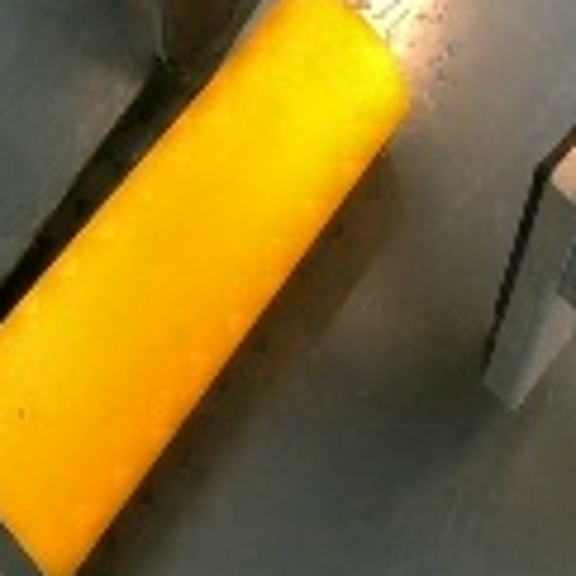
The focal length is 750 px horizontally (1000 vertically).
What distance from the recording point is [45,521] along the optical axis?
0.382 ft

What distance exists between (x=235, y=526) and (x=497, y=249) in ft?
0.223

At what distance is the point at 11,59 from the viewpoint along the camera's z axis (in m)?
0.153

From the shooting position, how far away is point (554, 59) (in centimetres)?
17.6

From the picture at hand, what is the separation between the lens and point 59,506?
117 mm

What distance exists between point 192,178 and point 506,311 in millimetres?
60

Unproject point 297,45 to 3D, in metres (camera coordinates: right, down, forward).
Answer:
(0.002, -0.036, 0.150)

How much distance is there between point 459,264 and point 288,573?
5.9 centimetres

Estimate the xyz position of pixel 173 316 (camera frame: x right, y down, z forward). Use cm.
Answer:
(-2.0, 0.4, 13.0)

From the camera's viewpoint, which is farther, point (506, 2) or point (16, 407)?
point (506, 2)

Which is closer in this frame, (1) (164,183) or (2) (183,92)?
(1) (164,183)

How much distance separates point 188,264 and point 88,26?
5.6 centimetres

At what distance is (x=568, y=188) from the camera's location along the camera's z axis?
0.096 meters

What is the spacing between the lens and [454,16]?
0.185m

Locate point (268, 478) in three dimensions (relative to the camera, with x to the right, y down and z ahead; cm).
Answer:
(-0.3, 2.6, 13.5)

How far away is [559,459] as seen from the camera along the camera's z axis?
0.433 ft

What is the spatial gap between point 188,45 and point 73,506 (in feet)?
0.285

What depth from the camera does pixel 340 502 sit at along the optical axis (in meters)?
0.131

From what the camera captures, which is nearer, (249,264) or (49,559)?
(49,559)

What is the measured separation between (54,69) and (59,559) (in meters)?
0.080

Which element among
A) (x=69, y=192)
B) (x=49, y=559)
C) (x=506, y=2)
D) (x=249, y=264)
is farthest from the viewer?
(x=506, y=2)

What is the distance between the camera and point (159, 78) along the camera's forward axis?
0.175 metres

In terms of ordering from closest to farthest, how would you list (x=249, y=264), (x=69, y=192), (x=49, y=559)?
1. (x=49, y=559)
2. (x=249, y=264)
3. (x=69, y=192)
